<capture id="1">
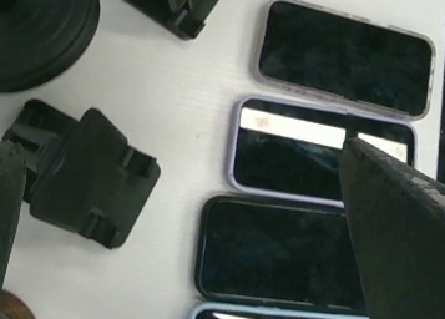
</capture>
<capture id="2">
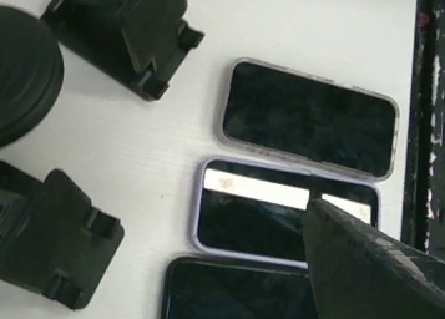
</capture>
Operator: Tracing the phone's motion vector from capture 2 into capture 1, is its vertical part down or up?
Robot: up
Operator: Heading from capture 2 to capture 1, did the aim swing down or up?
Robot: down
